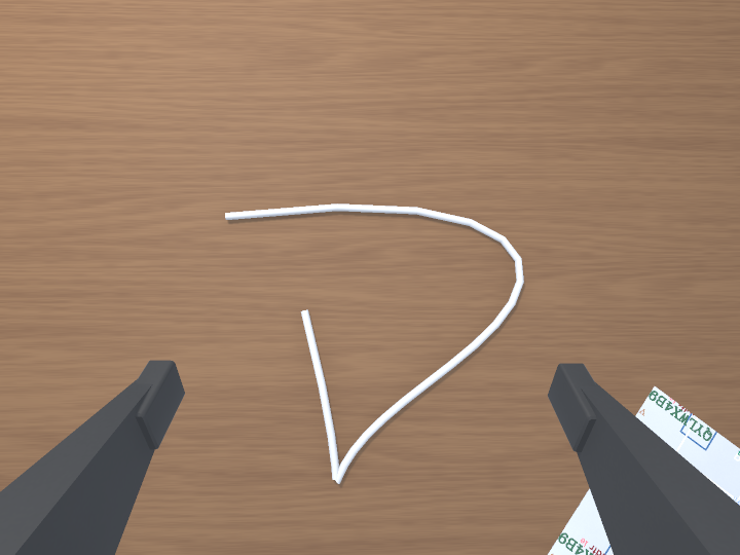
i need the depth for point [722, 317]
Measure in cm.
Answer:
Point [722, 317] sits about 24 centimetres away.
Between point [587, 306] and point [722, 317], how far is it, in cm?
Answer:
About 8 centimetres apart.
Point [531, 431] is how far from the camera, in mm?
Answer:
Its depth is about 230 millimetres.
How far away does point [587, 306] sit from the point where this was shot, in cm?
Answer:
24 centimetres from the camera.
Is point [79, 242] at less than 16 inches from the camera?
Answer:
yes
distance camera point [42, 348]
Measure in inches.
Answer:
It's 9 inches away.
